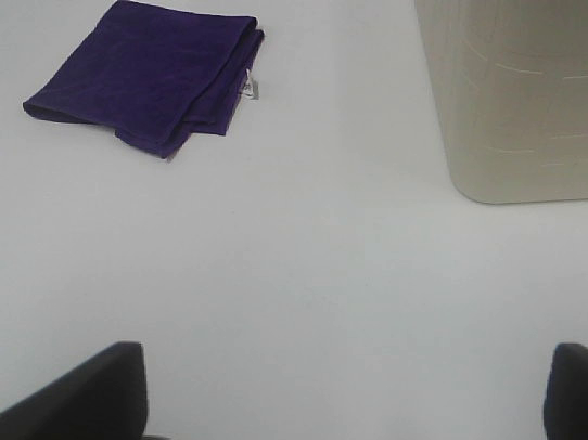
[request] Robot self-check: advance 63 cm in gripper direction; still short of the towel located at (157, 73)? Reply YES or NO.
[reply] NO
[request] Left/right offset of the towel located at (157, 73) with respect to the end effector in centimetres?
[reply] left: 15.8 cm
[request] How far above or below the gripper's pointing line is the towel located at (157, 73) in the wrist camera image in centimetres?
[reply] up: 3.9 cm
